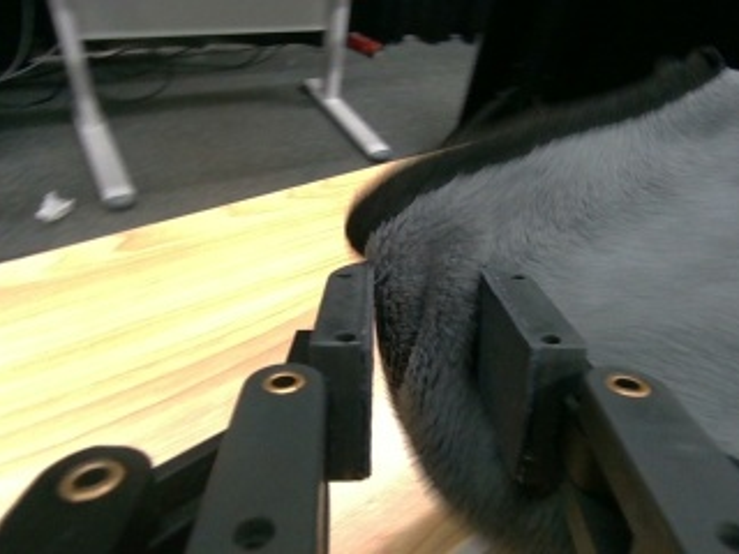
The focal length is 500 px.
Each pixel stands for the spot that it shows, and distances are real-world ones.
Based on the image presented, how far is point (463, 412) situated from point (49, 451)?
0.700 ft

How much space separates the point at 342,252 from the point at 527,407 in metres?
0.27

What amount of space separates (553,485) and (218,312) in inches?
9.50

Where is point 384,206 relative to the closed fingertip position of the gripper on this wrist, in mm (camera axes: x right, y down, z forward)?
(-8, -25, 8)

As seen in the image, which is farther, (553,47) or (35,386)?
(553,47)

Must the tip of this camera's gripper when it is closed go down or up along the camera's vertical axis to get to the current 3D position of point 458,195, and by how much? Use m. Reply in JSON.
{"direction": "up", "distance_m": 0.028}

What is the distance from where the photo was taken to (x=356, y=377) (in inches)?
3.04

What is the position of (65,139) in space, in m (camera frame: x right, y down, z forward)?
(-0.819, -0.371, 1.357)

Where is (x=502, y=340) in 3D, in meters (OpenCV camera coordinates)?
(0.023, 0.011, 0.085)

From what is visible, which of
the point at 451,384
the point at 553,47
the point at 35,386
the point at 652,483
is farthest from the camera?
the point at 553,47

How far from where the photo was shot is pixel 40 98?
1468mm

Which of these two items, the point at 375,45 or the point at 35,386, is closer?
the point at 35,386

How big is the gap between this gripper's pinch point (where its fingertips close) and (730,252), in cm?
9.5

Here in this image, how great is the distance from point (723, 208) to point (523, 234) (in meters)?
0.07

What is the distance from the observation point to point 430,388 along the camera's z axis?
0.317ft

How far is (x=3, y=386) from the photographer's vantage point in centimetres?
24.1

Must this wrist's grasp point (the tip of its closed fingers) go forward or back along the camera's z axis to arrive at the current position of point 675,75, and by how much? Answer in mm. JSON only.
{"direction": "forward", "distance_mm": 49}

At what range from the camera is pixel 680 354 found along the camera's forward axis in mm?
100

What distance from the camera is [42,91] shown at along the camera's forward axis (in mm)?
1495

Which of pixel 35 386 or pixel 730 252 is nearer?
pixel 730 252

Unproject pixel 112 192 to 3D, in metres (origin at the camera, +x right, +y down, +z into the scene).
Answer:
(-0.609, -0.199, 1.190)

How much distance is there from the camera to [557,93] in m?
1.27

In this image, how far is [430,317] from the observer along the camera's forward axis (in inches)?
4.04

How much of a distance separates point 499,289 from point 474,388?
0.02 meters

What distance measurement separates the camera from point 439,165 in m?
0.13

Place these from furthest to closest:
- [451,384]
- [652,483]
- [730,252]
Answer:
[730,252] → [451,384] → [652,483]

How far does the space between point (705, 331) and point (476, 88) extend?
4.660ft
